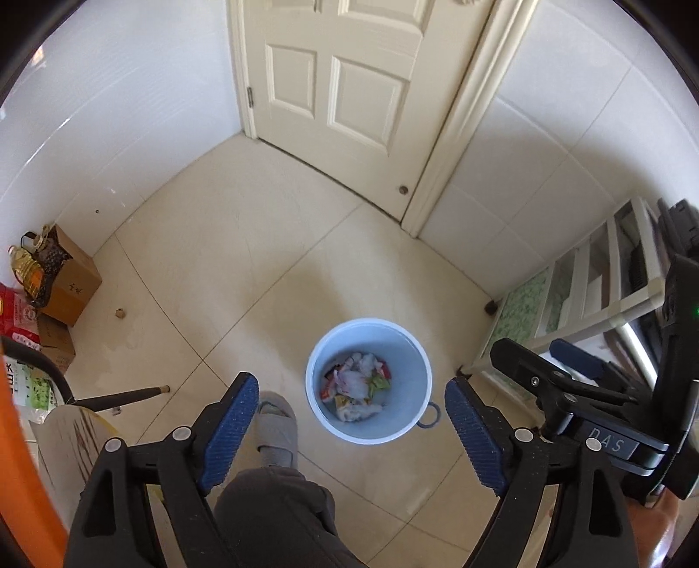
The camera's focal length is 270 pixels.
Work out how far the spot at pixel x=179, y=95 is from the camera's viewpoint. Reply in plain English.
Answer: Looks like 49 cm.
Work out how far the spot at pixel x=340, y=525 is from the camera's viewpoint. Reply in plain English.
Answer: Looks like 45 cm.
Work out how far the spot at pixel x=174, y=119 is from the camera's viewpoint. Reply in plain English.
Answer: Looks like 55 cm.
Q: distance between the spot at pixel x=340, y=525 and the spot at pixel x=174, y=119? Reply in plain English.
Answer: They're about 114 cm apart.
